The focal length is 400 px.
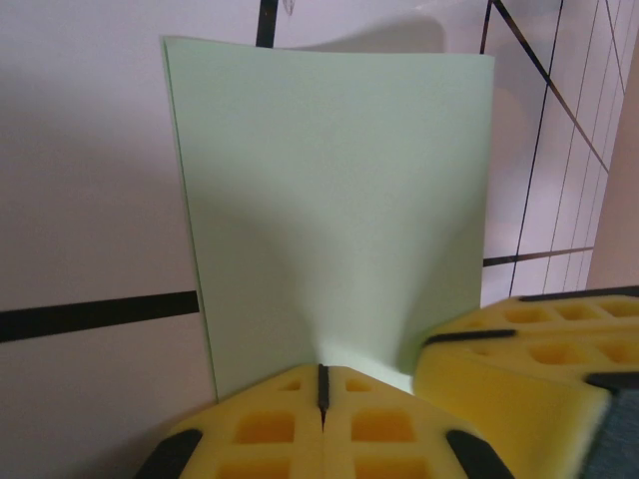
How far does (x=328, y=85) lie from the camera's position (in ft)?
0.273

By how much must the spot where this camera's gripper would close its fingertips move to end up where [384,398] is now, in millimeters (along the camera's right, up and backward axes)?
(11, 5, 19)

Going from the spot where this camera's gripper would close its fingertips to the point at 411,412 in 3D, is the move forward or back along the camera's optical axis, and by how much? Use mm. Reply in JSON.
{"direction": "back", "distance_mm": 24}

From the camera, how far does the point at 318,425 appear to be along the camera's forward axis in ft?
0.215

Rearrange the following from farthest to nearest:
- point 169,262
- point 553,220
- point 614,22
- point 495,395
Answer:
point 614,22 > point 553,220 > point 495,395 > point 169,262

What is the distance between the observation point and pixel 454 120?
4.26 inches

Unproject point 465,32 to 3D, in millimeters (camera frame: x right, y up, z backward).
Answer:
(49, 70, -130)

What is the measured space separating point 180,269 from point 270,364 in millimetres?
32

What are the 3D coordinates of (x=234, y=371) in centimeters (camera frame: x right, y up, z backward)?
(-1.6, -2.6, -7.8)

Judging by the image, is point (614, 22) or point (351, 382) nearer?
point (351, 382)

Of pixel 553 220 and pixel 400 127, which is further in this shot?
pixel 553 220

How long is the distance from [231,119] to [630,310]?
0.110 meters

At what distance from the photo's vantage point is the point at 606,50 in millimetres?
344

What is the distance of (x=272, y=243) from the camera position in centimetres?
7.9

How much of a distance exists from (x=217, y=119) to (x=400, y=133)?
5.1 centimetres

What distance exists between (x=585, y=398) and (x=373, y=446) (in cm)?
4.1

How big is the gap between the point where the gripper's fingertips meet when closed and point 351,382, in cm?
1.4

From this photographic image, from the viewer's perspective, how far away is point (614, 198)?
1.789ft

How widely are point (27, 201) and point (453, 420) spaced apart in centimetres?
7.1

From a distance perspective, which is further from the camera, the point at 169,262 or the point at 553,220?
the point at 553,220

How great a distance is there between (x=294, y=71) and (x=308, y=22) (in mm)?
11

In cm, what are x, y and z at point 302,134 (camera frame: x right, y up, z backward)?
(-0.3, 2.2, -8.0)

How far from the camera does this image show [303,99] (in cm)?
7.9

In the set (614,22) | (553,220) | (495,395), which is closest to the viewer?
(495,395)

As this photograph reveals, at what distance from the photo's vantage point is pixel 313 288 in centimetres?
9.0

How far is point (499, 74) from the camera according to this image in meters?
0.159

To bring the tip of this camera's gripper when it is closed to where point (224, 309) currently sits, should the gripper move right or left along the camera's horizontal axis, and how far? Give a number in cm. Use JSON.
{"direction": "left", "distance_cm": 1.9}
